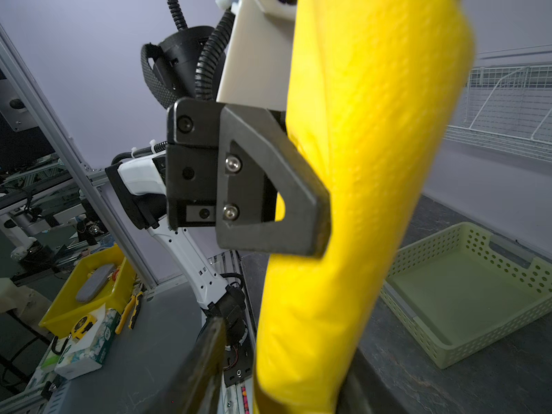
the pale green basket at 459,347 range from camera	40 centimeters
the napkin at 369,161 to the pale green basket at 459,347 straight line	51 centimeters
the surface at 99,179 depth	62 centimeters
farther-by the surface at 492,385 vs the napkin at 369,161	36 centimeters
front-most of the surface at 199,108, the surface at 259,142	the surface at 259,142
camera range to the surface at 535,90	50 centimeters
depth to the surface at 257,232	9 centimeters
